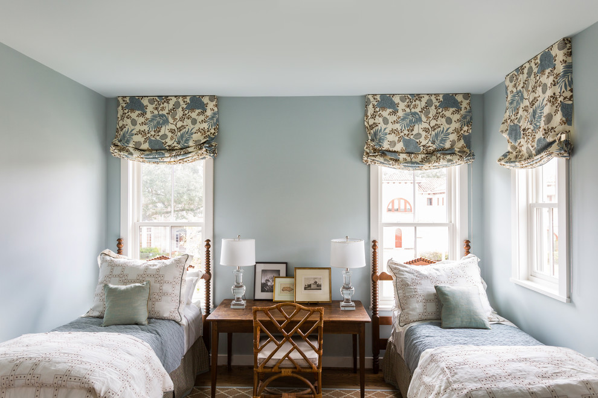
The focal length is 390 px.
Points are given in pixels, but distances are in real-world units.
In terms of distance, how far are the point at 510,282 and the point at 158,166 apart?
336 centimetres

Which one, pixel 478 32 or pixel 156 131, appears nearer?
pixel 478 32

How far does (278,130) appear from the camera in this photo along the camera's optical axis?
12.3 feet

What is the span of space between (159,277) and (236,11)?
208cm

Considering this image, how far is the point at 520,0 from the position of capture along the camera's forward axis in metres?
1.96

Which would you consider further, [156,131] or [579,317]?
[156,131]

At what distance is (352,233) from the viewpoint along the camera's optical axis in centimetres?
370

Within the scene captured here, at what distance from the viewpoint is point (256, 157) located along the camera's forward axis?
3.74m

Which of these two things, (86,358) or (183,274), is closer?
(86,358)

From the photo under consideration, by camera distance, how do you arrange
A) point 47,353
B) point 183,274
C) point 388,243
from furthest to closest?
1. point 388,243
2. point 183,274
3. point 47,353

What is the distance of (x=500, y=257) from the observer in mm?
3344

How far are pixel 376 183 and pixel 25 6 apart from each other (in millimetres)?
2841

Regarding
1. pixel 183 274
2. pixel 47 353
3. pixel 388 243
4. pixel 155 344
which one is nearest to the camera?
pixel 47 353

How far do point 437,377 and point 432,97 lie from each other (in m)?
2.47

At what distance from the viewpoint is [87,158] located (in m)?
3.48

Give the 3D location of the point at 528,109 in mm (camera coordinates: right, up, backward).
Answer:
(1664, 651, -2822)

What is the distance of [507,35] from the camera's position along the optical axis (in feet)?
7.80

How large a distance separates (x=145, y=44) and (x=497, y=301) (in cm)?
344

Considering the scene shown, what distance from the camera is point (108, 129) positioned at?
3.78 metres

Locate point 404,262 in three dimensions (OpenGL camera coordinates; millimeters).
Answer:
(1014, -608, -3742)

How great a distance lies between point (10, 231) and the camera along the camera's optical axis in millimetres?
2605

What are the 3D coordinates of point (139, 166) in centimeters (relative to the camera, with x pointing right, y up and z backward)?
(-159, 33, -388)

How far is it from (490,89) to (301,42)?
199 centimetres
